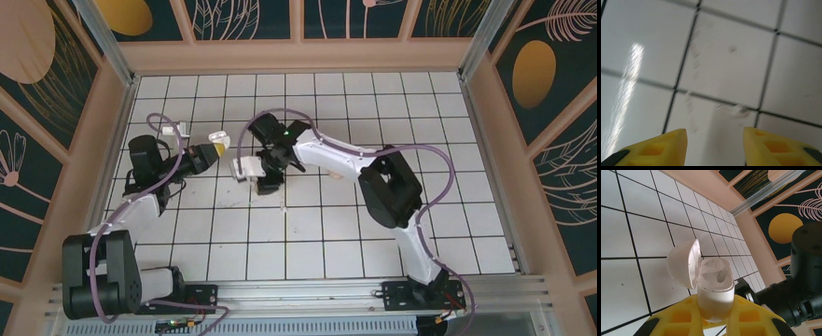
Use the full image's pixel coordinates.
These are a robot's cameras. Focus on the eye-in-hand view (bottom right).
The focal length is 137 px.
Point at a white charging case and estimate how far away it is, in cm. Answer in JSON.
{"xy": [715, 291], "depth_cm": 6.7}
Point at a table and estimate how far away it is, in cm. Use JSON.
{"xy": [642, 232], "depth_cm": 27.9}
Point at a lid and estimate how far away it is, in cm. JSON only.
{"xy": [682, 263], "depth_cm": 6.8}
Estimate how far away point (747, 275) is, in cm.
63.1
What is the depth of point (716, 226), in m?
0.596
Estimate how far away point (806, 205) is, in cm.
73.9
